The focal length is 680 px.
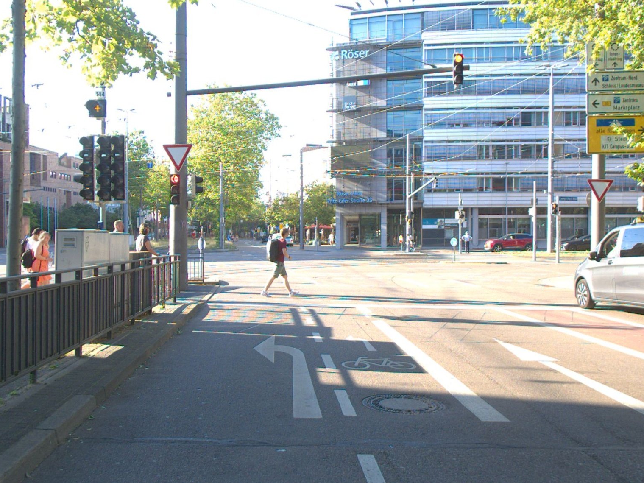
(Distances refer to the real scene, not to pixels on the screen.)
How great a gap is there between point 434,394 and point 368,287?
1393 centimetres

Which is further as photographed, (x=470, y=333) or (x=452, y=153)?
(x=452, y=153)

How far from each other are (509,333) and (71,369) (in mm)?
7007

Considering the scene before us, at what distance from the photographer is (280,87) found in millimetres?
19210

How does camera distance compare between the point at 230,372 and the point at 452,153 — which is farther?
the point at 452,153

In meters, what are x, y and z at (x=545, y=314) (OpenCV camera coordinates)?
(4.65, 1.43, 14.40)

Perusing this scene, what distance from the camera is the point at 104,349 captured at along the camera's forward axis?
8.25m

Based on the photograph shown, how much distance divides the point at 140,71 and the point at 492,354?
264 inches

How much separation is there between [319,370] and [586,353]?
13.0ft

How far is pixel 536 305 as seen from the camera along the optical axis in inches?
643

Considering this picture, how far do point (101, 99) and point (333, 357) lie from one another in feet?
29.3

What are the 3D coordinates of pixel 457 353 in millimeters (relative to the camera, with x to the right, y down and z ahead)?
(1793, 1412, 9152)

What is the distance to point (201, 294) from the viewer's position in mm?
17757

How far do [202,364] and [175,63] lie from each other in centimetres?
504

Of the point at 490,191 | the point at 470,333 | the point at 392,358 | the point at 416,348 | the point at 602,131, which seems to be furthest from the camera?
the point at 490,191

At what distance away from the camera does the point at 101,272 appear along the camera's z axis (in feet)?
31.2

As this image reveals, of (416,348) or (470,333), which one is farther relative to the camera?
(470,333)

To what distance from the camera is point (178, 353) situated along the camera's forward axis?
881 centimetres

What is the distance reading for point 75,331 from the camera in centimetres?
751

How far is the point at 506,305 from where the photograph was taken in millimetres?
16069

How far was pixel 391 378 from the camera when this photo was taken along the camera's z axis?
7499mm

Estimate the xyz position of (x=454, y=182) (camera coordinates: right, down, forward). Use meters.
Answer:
(13.98, -5.89, 72.82)

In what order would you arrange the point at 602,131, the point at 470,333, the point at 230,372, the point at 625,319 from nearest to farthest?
the point at 230,372
the point at 470,333
the point at 625,319
the point at 602,131
